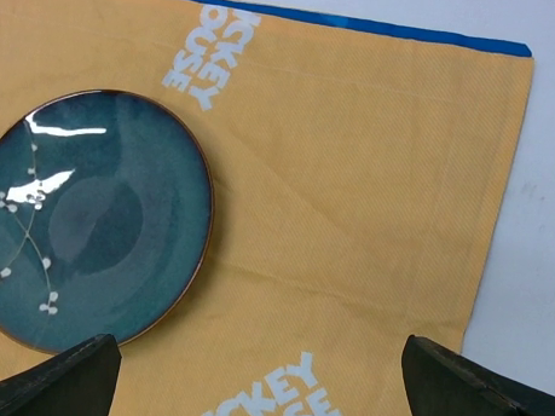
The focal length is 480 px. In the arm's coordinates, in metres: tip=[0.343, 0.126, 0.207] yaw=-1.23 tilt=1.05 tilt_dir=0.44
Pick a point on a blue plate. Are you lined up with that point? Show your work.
Blue plate: at (86, 219)
Where the gripper would land if lowered straight down: (306, 357)
Offset right in the image ≈ -0.176 m
Offset up in the image ≈ 0.111 m
Image right, in the arm's axes = (cos(yaw), sin(yaw)) = (cos(-1.23), sin(-1.23)) = (0.334, -0.942)
Image up, in the arm's axes = (-sin(yaw), cos(yaw)) = (0.942, 0.334)
Move = offset right × image right + offset up × image up = -0.176 × (0.334, -0.942) + 0.111 × (0.942, 0.334) = (0.046, 0.203) m
Goal = tip + move = (0.343, 0.126) + (0.046, 0.203) = (0.389, 0.329) m
Length of the move = √(0.046² + 0.203²) = 0.208 m
Lined up (within 0.02 m)? 0.208 ≥ 0.02, so no
